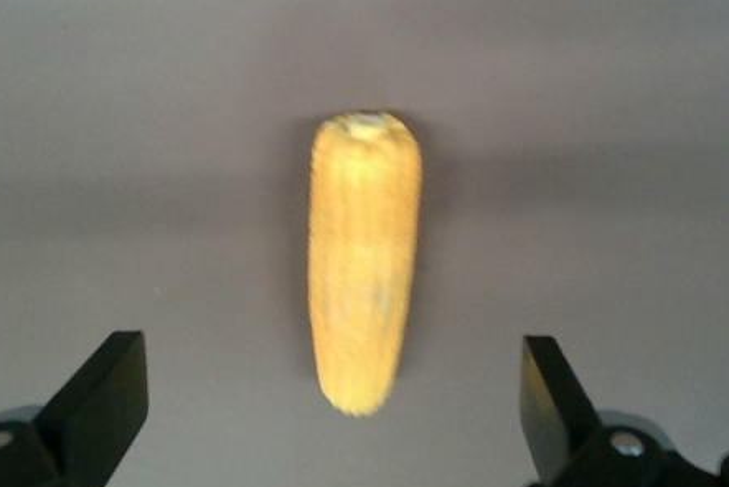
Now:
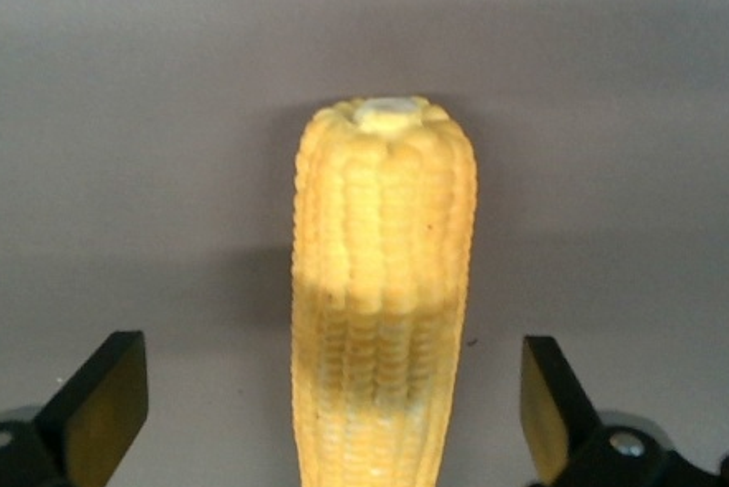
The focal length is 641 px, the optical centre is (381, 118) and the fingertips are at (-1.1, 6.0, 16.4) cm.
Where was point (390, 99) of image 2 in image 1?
[368, 116]
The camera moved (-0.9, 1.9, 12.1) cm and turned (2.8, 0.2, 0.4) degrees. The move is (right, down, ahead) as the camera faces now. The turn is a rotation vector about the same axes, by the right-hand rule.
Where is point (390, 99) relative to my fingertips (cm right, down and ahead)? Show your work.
Same point in image 1: (368, 116)
Lens distortion: small
With the camera's turn undone = (368, 116) rotated by (-2.8, -0.2, -0.4) degrees = (366, 147)
Disparity in y = 147 − 99 = 48 px
Pixels from centre = 147 − 118 = 29 px
Depth = (focal length × move down − pixels from centre × move ahead) ÷ disparity = (641 × 1.9 − 29 × 12.1) ÷ 48 = (1217.9 − 350.9) ÷ 48 = 867 ÷ 48 = 18.1 cm
Right of the camera = (x − centre x) × depth ÷ focal length = (390 − 381) × 18.1 ÷ 641 = 0.3 cm
Down from the camera = (y − centre y) × depth ÷ focal length = (99 − 118) × 18.1 ÷ 641 = -0.5 cm
From the fingertips = (right, down, depth) − fingertips = (0.3, -0.5, 18.1) − (-1.1, 6.0, 16.4) = (1.4, -6.5, 1.7) cm
If I closed now, would that point be between the fingertips? no
